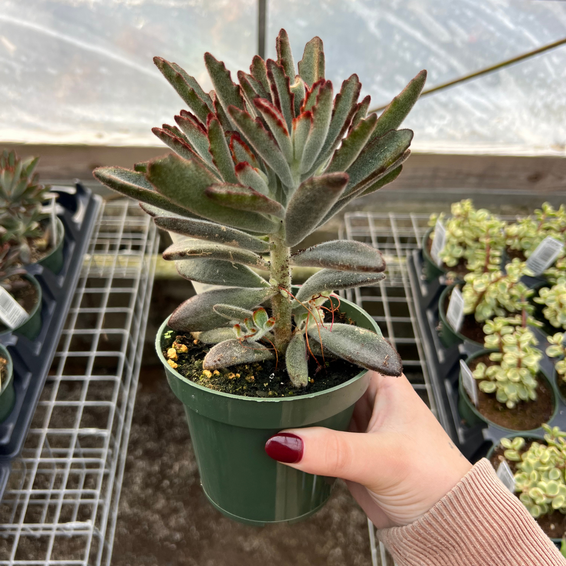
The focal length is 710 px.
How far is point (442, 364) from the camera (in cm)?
55.2
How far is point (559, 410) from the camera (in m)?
0.52
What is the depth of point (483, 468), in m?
0.40
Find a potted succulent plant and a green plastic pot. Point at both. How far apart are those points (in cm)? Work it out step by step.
Potted succulent plant: pixel (257, 223), depth ≈ 32.2 cm
Green plastic pot: pixel (247, 439), depth ≈ 36.9 cm
Gap in the image plane ≈ 10.8 cm
Depth gap = 36.9 - 32.2 = 4.7 cm
Straight-line distance = √(gap in the image plane² + depth gap²) = √(10.8² + 4.7²) = 11.8 cm
